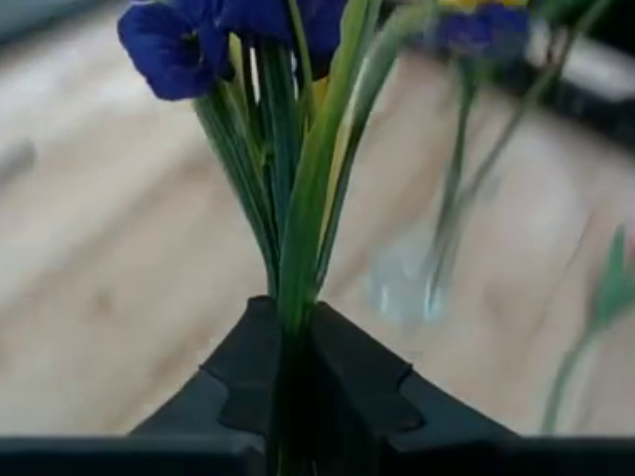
Depth order question: does the spot at pixel <509, 163> come after the spot at pixel <515, 421> going away from the camera? Write 1 for yes and 0 for no.
=> 1
Is the spot at pixel <167, 208> nearer the camera than the spot at pixel <525, 238>, or is it the reverse?
=> The spot at pixel <167, 208>
I'd like the distance from the camera to the spot at pixel <267, 415>.
=> Approximately 6.3 cm
